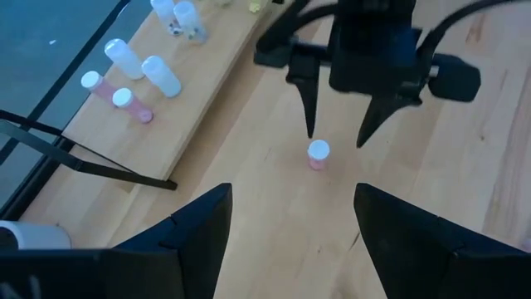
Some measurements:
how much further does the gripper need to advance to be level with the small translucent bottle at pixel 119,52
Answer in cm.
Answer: 32.1 cm
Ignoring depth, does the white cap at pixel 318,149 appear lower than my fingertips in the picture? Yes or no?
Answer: No
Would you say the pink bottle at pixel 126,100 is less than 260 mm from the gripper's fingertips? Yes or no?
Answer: No
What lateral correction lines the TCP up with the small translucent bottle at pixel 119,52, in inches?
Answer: 9.1 in left
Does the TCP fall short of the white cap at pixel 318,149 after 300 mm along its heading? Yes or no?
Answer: No
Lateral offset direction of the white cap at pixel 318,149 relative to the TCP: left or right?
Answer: Right
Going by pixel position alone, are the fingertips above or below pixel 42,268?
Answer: Above
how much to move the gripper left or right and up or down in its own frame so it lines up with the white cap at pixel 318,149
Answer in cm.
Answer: 5.4 cm right / 6.0 cm down
